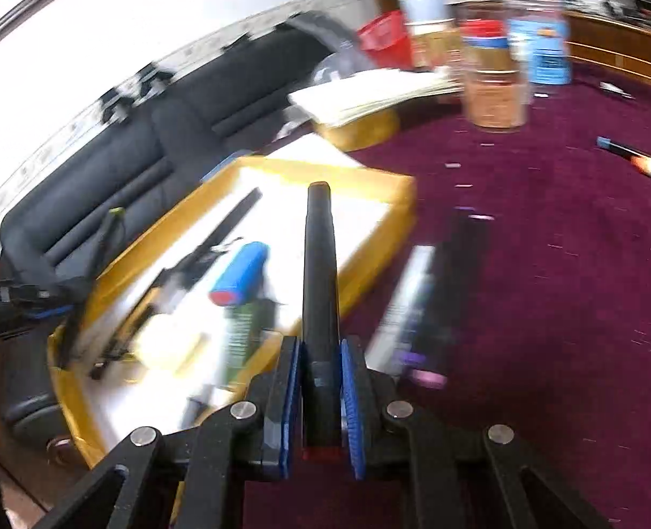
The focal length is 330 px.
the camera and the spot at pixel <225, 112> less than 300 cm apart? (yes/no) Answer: yes
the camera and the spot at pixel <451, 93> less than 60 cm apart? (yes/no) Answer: yes
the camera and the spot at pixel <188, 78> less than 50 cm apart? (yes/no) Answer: no
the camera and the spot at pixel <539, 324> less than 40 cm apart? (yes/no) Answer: yes
